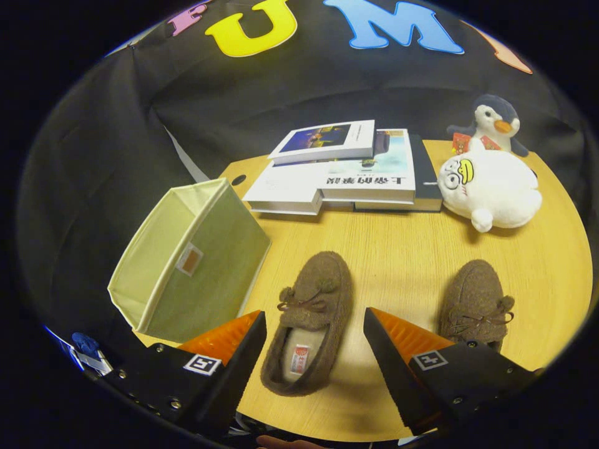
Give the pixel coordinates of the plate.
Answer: can't see any plate
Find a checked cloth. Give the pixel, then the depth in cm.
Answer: not in this picture
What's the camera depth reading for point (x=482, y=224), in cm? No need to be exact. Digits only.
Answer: 20
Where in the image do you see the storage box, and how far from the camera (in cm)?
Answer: (x=190, y=261), 23 cm
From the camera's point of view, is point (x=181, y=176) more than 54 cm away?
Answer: yes
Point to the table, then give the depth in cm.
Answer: (x=409, y=249), 28 cm
